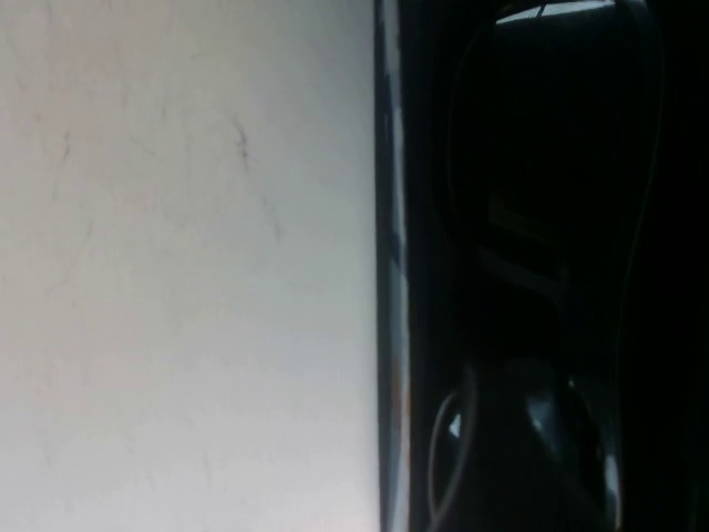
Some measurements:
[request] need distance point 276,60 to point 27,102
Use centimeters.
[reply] About 5.6 centimeters, straight-line.
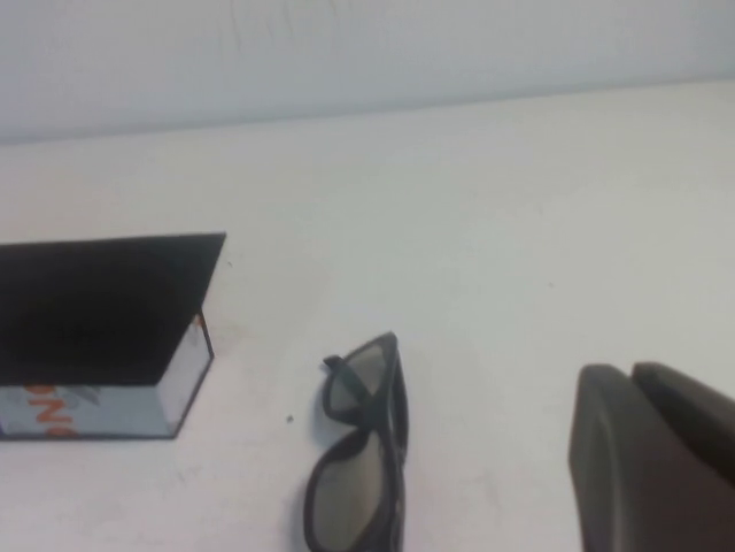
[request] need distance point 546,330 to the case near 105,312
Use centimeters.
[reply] About 24.6 centimeters, straight-line.
